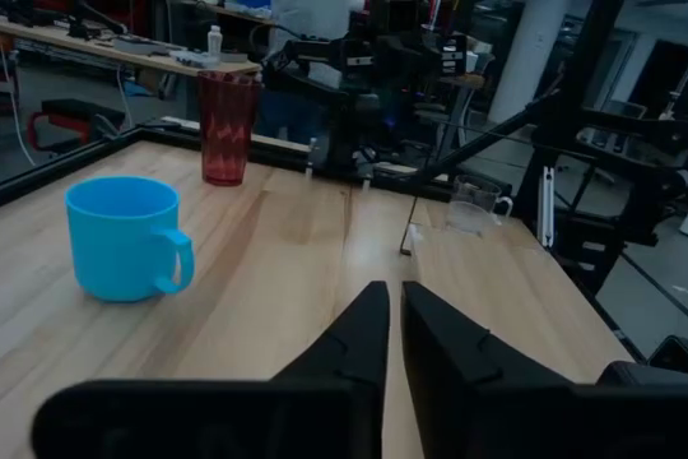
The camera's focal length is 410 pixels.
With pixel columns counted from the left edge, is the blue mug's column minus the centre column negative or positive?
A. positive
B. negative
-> B
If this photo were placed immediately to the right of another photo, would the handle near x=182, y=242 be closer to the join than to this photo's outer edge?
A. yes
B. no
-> A
